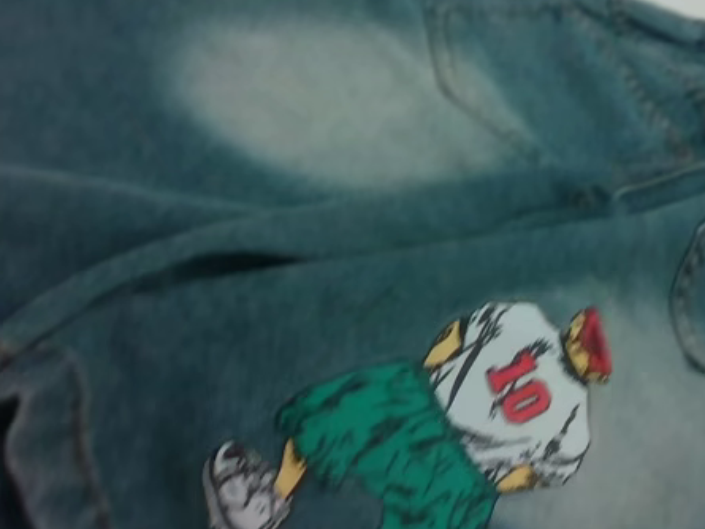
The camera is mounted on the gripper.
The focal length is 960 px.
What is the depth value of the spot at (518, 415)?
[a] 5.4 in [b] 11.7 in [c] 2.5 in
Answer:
[b]
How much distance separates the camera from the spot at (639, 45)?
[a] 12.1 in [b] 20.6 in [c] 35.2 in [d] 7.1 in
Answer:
[b]
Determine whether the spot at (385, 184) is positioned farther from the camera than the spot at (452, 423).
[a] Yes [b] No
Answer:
[a]
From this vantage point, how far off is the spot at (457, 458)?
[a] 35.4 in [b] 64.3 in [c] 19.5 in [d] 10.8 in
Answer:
[d]
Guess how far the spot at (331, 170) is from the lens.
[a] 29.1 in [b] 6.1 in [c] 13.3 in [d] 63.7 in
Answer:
[c]
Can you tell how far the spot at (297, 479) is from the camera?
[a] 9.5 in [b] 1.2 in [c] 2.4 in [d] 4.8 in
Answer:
[a]
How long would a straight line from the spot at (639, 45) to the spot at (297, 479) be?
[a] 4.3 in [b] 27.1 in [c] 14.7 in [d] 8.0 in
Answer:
[c]
